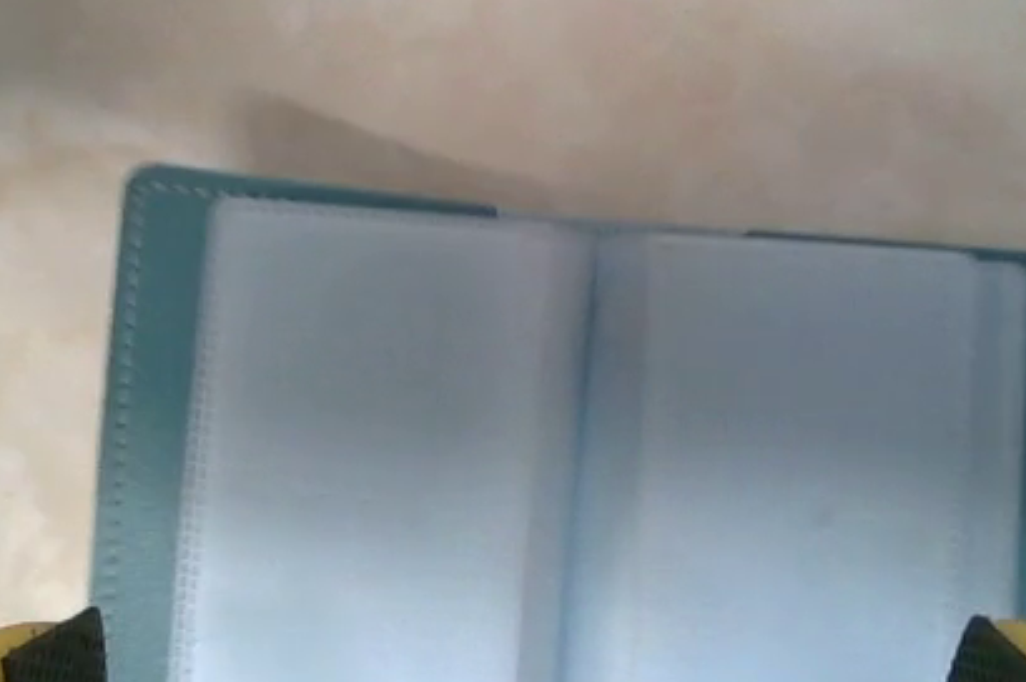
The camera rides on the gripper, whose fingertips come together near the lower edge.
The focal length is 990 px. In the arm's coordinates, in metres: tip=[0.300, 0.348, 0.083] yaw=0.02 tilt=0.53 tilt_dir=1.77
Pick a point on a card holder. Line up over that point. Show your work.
Card holder: pixel (593, 540)
Where the gripper would land: (562, 548)
Error right in the picture ≈ 0.005 m
Error up in the picture ≈ 0.000 m
Picture right, in the arm's axes = (cos(yaw), sin(yaw)) = (cos(0.02), sin(0.02)) = (1.000, 0.020)
Picture up, in the arm's axes = (-sin(yaw), cos(yaw)) = (-0.020, 1.000)
Move = error right × picture right + error up × picture up = 0.005 × (1.000, 0.020) + 0.000 × (-0.020, 1.000) = (0.005, 0.000) m
Target = tip + move = (0.300, 0.348) + (0.005, 0.000) = (0.305, 0.348) m
Distance to move = √(0.005² + 0.000²) = 0.005 m
Lined up before the move (within 0.02 m)? 0.005 < 0.02, so yes
